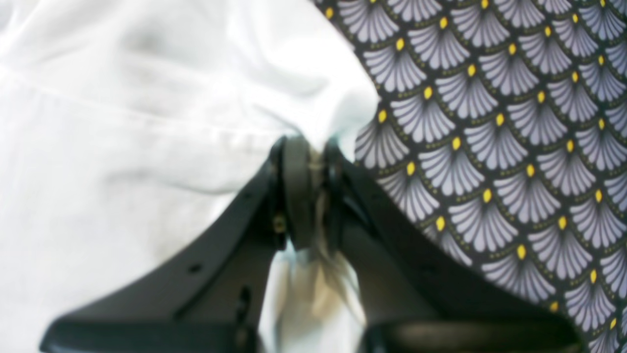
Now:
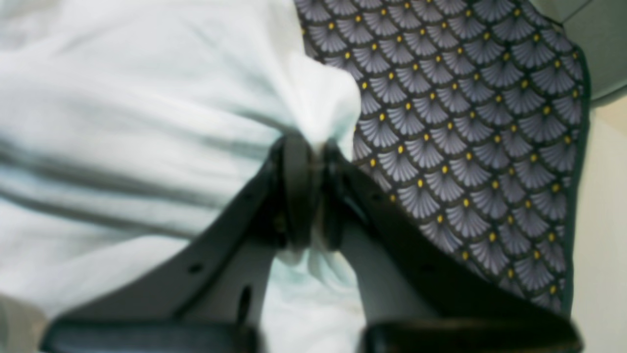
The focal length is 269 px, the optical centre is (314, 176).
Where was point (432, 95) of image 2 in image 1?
[542, 97]
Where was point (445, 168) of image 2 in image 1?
[562, 222]
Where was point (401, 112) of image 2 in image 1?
[490, 131]
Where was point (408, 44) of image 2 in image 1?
[501, 12]
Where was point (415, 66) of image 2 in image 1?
[513, 50]
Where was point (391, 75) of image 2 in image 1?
[473, 70]
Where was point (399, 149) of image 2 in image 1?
[488, 195]
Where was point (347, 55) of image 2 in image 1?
[400, 44]
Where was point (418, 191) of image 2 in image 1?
[519, 264]
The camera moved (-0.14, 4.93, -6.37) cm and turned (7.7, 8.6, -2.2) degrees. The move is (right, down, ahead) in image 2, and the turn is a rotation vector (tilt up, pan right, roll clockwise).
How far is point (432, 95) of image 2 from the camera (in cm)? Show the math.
Match in image 1: (542, 97)
Lens distortion: small
With the camera's turn undone = (542, 97) rotated by (-7.7, -8.6, 2.2) degrees = (477, 148)
Shift in y = 148 − 95 = 53 px
Pixels from centre = 148 − 176 = -28 px
Depth = (focal length × move down − pixels from centre × move ahead) ÷ shift = (269 × 4.93 − (-28) × (-6.37)) ÷ 53 = (1326.17 − 178.36) ÷ 53 = 1147.81 ÷ 53 = 21.7 cm
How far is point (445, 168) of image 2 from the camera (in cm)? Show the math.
Match in image 1: (562, 222)
Lens distortion: small
With the camera's turn undone = (562, 222) rotated by (-7.7, -8.6, 2.2) degrees = (500, 261)
Shift in y = 261 − 168 = 93 px
Pixels from centre = 261 − 176 = 85 px
Depth = (focal length × move down − pixels from centre × move ahead) ÷ shift = (269 × 4.93 − 85 × (-6.37)) ÷ 93 = (1326.17 − (-541.45)) ÷ 93 = 1867.62 ÷ 93 = 20.1 cm
